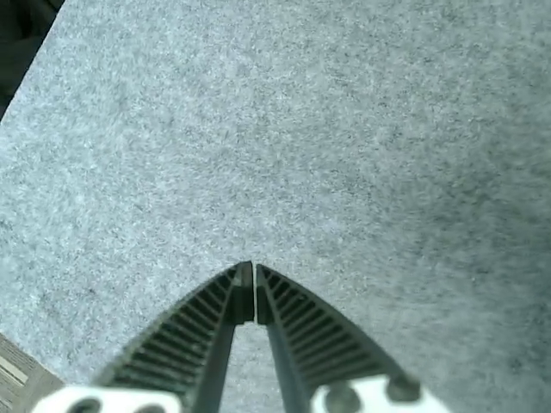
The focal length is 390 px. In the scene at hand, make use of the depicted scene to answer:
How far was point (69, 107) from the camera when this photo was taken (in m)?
0.351

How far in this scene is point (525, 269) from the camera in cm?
26.8

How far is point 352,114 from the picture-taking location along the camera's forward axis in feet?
0.985

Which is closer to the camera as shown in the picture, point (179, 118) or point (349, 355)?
point (349, 355)

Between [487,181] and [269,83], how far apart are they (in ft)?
0.594

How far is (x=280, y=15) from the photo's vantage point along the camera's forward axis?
0.320 meters

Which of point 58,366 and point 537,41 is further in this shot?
point 58,366

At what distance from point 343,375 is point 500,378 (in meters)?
0.244

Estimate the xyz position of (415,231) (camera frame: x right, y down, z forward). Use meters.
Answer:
(0.103, 0.017, 0.284)

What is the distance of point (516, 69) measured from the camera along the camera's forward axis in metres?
0.280

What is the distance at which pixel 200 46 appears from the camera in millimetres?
331

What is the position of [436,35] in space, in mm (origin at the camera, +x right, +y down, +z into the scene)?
(123, -129, 294)

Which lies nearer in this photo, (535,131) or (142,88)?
(535,131)

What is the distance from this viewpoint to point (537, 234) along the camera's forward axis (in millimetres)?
268

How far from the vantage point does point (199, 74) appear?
0.329 metres

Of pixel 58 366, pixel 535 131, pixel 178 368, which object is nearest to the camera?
pixel 178 368

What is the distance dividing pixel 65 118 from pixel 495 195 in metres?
0.358

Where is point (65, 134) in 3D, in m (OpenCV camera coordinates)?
(-0.186, -0.065, 0.349)

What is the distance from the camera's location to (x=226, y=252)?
1.019 feet

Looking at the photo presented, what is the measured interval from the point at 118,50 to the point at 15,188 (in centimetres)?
15.6

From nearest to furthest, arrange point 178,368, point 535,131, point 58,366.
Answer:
point 178,368
point 535,131
point 58,366

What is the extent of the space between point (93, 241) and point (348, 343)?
0.972 feet

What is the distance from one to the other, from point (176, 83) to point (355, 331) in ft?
0.956
